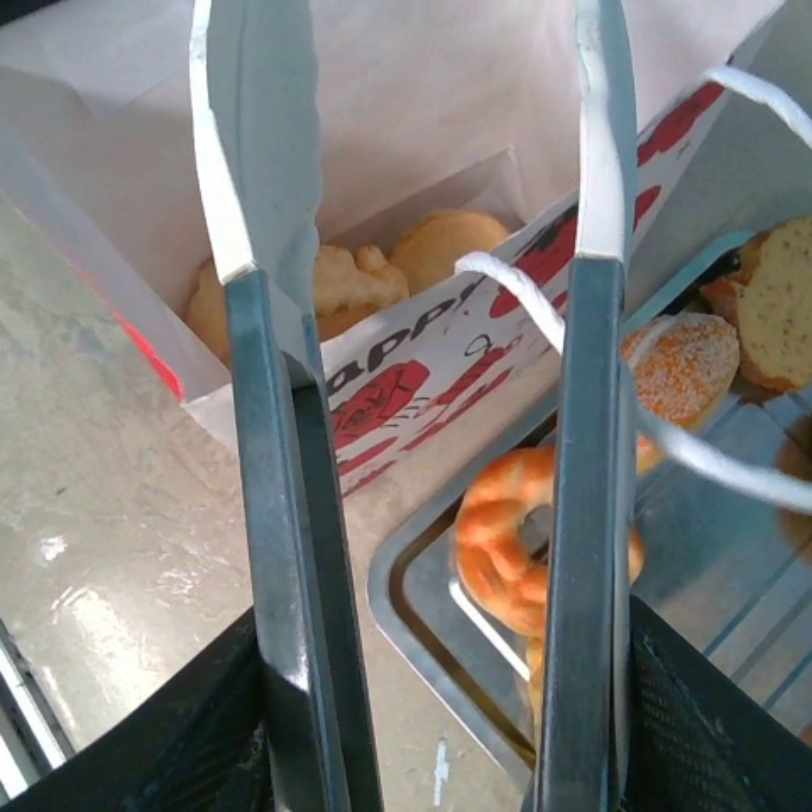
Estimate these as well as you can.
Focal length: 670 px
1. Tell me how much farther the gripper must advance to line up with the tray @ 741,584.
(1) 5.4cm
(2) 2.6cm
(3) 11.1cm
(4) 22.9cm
4
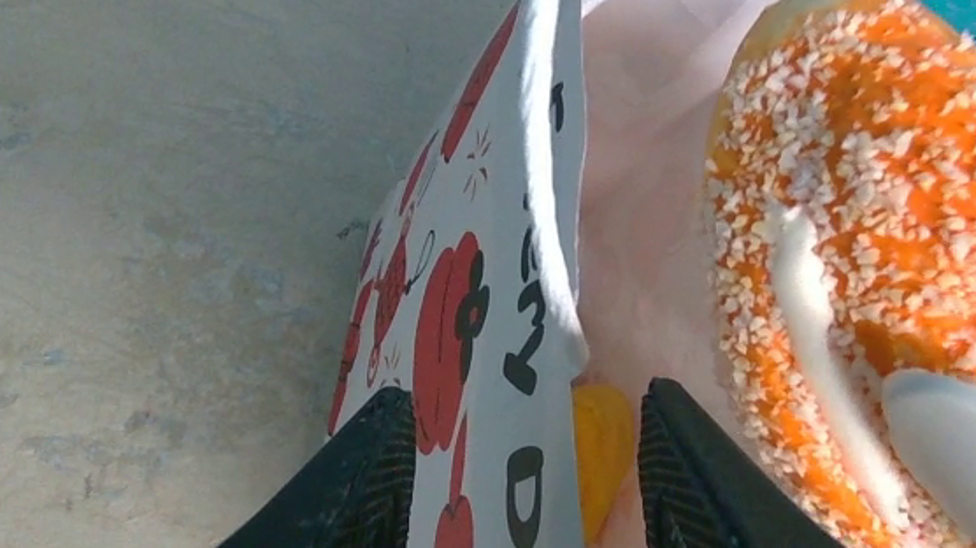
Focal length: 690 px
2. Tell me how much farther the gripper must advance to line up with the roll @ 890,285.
0.7cm.
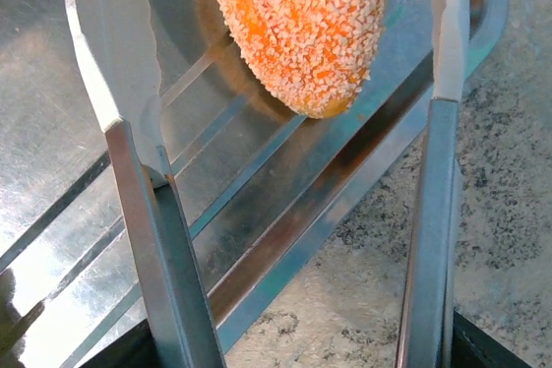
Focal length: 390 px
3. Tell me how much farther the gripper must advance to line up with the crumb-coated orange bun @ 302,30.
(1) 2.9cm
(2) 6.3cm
2
